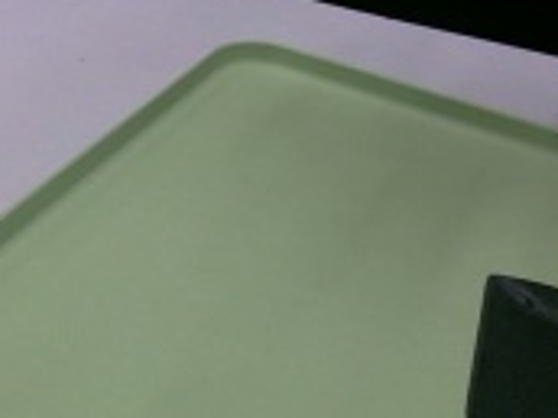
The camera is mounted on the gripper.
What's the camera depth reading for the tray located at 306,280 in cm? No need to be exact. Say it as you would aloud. thirty-two centimetres
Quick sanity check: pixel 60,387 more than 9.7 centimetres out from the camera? yes
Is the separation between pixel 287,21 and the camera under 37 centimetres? no
